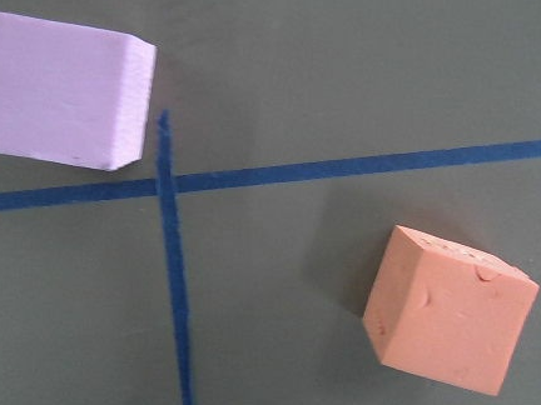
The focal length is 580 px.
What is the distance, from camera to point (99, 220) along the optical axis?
324 millimetres

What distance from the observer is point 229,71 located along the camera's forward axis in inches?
12.25

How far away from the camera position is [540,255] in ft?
1.079

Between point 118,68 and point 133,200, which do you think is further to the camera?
point 133,200

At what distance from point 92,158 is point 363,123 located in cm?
14.3

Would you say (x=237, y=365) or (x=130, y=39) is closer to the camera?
(x=130, y=39)

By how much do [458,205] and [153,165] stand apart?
0.172 m

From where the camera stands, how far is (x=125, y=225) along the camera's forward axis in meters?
0.325

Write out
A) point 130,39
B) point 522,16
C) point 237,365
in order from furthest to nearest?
point 237,365, point 522,16, point 130,39

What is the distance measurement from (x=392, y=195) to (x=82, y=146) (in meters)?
0.165

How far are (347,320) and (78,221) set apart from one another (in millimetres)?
160

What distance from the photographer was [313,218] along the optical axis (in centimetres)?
32.5

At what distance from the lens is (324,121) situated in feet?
1.037

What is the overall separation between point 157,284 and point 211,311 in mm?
34

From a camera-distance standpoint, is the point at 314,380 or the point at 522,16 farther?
the point at 314,380

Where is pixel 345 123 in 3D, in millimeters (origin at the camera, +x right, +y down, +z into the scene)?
(41, -44, 316)

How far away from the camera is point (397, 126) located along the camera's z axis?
0.317 m

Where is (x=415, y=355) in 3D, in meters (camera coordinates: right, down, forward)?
(0.068, 0.073, 0.273)

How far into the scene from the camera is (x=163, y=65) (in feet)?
1.017

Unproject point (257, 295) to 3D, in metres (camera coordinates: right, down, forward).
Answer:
(-0.007, 0.053, 0.331)

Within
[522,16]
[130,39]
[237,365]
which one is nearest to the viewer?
[130,39]

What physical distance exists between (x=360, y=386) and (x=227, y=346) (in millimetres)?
81

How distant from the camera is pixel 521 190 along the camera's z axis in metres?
0.323
